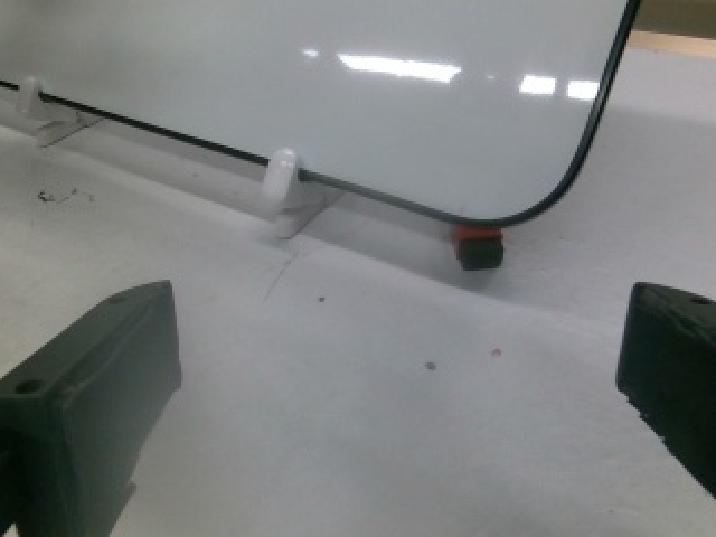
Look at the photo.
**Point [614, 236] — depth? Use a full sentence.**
Point [614, 236] appears at a camera distance of 19.6 cm.

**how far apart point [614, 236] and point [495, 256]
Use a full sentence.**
Measured in 3D, the distance from point [614, 236] to point [495, 256] is 5.6 cm.

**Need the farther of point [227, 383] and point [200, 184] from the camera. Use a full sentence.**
Of point [227, 383] and point [200, 184], the one with the larger depth is point [200, 184].

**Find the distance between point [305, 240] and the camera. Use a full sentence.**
Relative to the camera, point [305, 240] sits at a depth of 20.0 cm.

